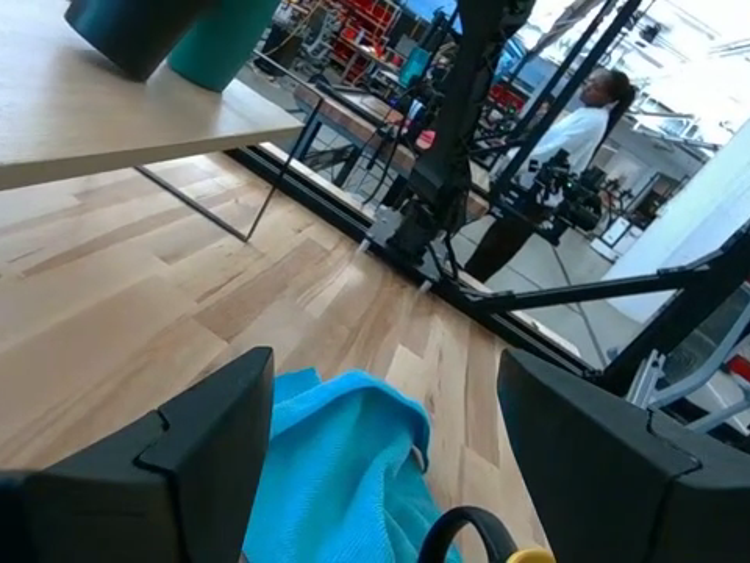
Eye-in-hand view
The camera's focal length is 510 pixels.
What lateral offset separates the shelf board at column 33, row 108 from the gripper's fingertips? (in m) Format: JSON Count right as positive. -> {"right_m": -0.159}
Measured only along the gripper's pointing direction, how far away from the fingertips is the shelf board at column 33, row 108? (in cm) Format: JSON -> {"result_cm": 15.3}
